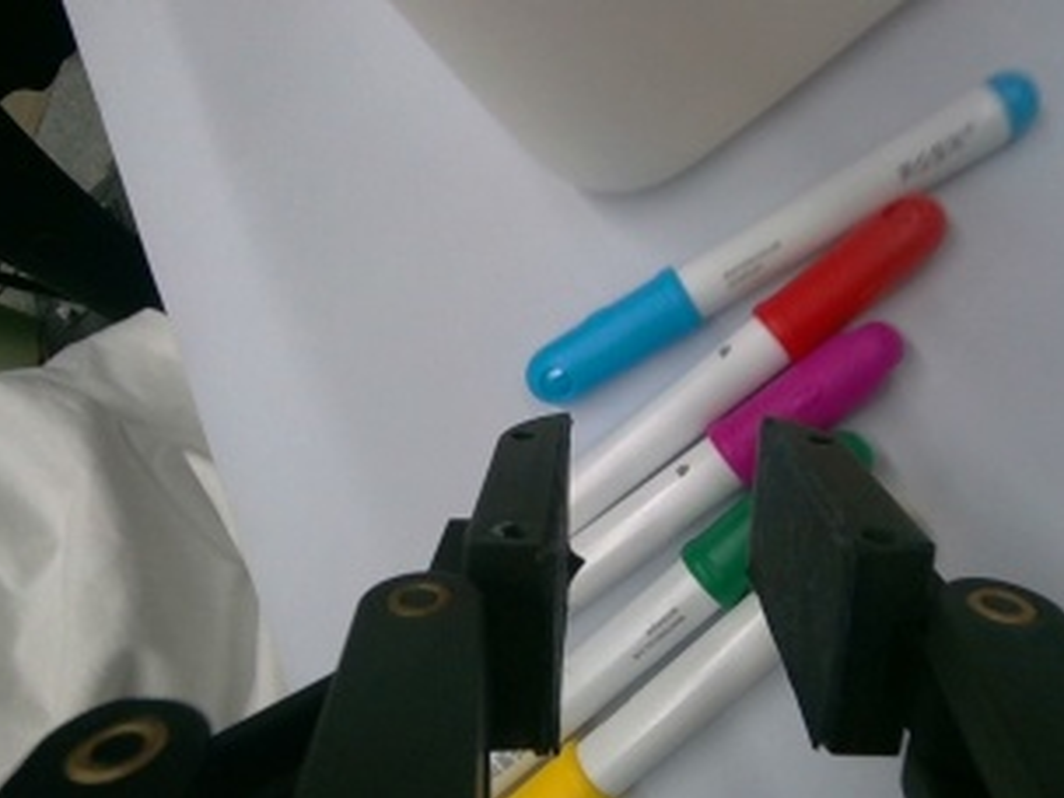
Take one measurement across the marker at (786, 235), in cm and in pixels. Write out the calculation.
Physical size ≈ 13.5 cm
Endpoints: (533, 387), (1033, 89)
Size in the image = √((1033 - 533)² + (387 - 89)²) = 582 px
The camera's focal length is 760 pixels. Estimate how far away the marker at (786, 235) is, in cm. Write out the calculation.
Depth = focal length · physical size / size in the image = 760 · 13.5 / 582 = 17.6 cm
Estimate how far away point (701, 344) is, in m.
0.196
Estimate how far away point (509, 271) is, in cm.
22.4
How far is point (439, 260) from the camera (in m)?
0.234
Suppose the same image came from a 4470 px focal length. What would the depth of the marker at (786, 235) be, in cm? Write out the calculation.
Depth = focal length · physical size / size in the image = 4470 · 13.5 / 582 = 103.7 cm
